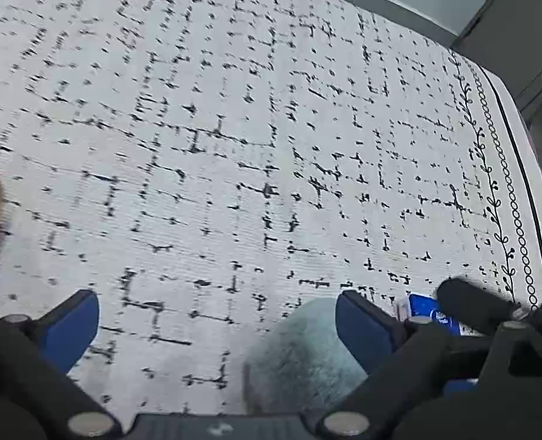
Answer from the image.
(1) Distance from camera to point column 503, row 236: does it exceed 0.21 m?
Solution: yes
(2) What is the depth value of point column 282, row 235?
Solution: around 0.304 m
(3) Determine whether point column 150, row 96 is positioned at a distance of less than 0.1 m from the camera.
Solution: no
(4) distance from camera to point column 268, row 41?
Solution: around 0.400 m
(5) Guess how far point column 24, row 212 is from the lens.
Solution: around 0.235 m
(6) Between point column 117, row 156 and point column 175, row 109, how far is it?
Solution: around 0.065 m
